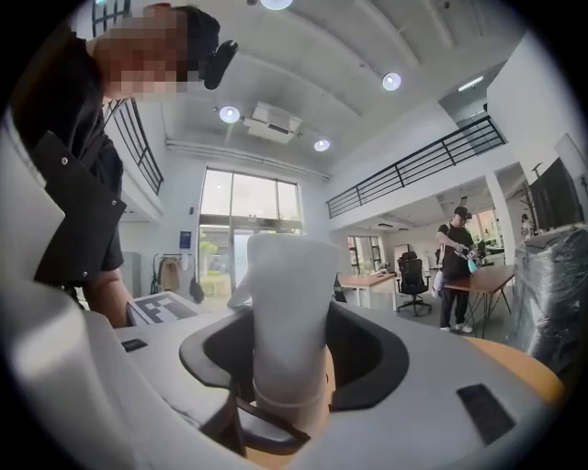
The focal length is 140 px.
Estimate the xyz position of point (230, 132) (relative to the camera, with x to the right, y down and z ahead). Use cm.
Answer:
(-234.4, -374.3, 419.7)

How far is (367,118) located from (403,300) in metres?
6.949

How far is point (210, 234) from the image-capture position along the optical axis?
4.504 meters

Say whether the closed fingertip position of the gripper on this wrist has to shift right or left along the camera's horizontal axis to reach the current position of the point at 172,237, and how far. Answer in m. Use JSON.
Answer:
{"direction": "left", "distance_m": 3.787}

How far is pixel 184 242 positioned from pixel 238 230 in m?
1.967

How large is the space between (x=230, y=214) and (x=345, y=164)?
5713 mm

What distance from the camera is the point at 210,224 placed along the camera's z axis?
4565mm

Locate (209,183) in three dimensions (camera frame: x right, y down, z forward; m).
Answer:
(-3.264, -1.972, 4.762)

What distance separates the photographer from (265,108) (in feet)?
11.802

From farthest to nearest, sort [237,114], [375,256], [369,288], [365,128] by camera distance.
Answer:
[375,256] → [365,128] → [237,114] → [369,288]

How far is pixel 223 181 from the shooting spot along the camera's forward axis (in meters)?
5.095

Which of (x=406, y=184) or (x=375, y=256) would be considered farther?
(x=375, y=256)

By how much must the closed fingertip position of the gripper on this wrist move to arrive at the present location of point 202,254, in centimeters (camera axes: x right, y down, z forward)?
(-310.3, 67.7, 411.2)

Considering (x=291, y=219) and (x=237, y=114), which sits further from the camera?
(x=291, y=219)

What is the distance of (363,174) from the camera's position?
17.204ft

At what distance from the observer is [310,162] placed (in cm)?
685.4

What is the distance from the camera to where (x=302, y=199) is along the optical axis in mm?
6552

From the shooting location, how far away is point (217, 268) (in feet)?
14.455

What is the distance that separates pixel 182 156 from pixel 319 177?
644.7cm

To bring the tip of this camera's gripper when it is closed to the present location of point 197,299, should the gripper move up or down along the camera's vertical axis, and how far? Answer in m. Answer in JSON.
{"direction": "down", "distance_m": 1.953}

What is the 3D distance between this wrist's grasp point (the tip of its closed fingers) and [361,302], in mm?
4801

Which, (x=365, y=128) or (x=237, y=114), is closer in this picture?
(x=237, y=114)

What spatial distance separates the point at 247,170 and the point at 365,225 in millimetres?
5966

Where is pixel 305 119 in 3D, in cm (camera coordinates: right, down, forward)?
(50.2, -475.4, 481.1)

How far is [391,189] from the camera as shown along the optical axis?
4209 mm

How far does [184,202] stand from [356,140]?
7394mm

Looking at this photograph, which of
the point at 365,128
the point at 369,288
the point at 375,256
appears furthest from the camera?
the point at 375,256
